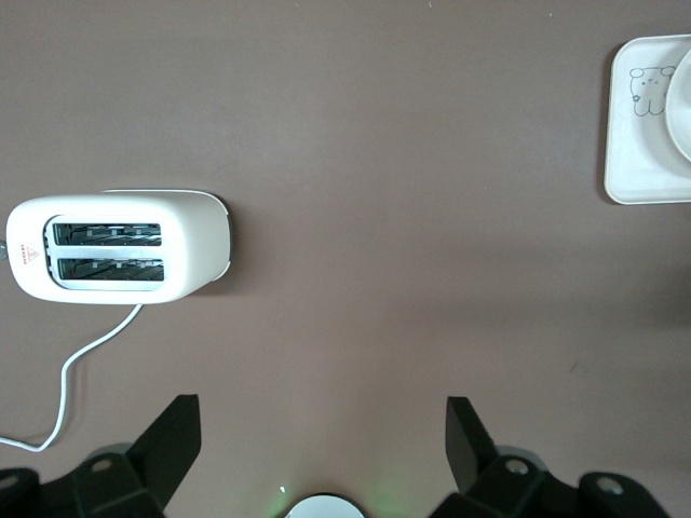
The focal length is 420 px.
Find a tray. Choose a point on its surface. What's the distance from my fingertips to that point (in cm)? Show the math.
Where the fingertips would meet: pixel (322, 421), depth ~ 16.4 cm
Tray: pixel (646, 169), depth ~ 58.5 cm
Ahead = object depth - fingertip depth = 58.5 - 16.4 = 42.1 cm
Right of the fingertips ~ 43.0 cm
Down from the fingertips ~ -19.4 cm
Straight-line distance = sqrt(ahead**2 + right**2 + down**2) = sqrt(42.1**2 + 43.0**2 + (-19.4)**2) = 63.2 cm
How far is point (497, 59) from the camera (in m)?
0.574
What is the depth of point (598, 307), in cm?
63.3
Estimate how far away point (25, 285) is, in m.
0.506
